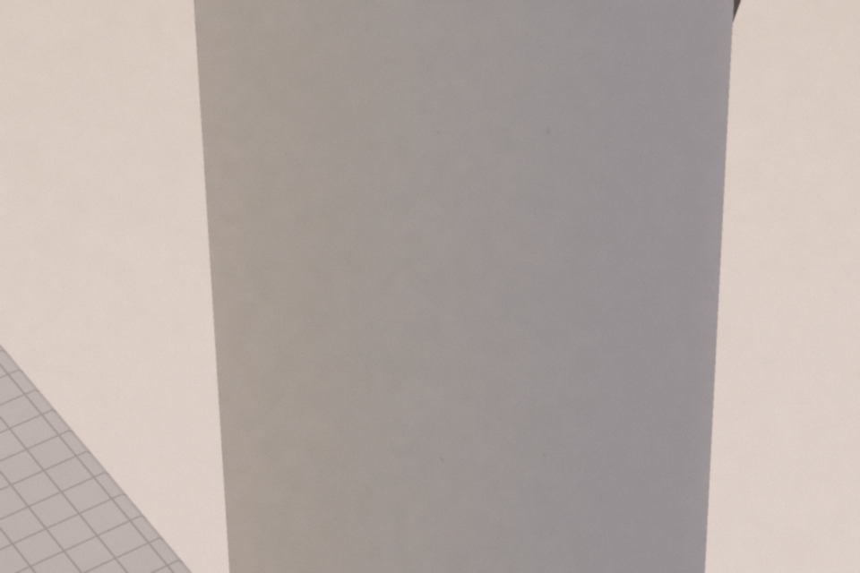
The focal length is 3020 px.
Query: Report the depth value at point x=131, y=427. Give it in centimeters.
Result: The depth is 242.4 cm.
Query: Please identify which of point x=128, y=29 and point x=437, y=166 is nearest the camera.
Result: It's point x=437, y=166.
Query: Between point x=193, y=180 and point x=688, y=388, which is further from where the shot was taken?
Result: Point x=193, y=180 is the farther one.
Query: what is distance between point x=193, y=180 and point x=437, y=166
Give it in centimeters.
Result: They're about 225.8 cm apart.
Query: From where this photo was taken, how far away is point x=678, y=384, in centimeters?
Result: Roughly 45.5 cm from the viewpoint.
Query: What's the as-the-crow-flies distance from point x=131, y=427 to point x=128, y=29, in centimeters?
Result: About 54.5 cm.
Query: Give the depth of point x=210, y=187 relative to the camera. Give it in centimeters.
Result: Maybe 44.7 cm.
